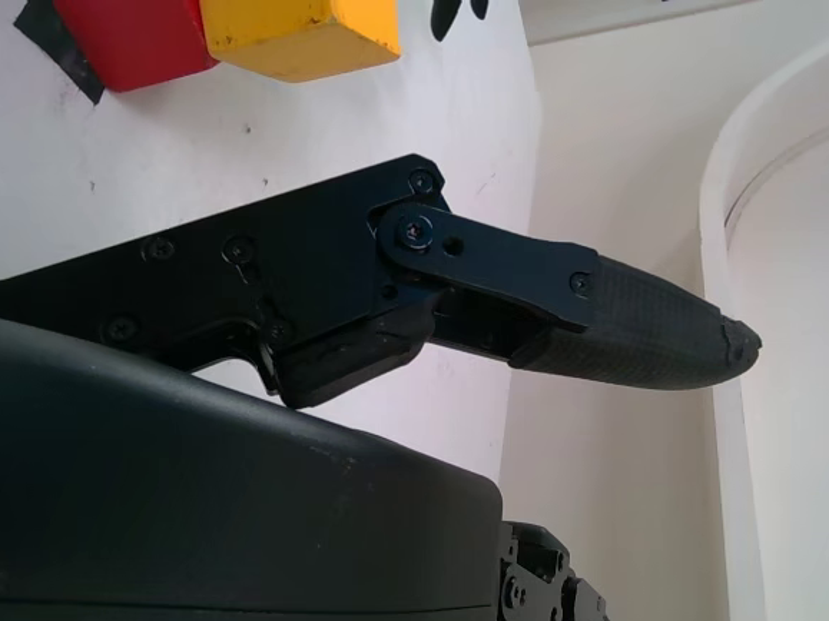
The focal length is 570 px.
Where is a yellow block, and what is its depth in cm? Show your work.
Pixel: (282, 39)
Opposite edges: (206, 40), (397, 40)
Apparent size = 397 - 206 = 191 px
True size ~ 5.9 cm
Depth = focal length * true size / apparent size = 570 * 5.9 / 191 = 17.6 cm
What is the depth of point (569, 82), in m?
1.002
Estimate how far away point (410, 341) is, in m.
0.089
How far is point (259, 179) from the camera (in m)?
0.265
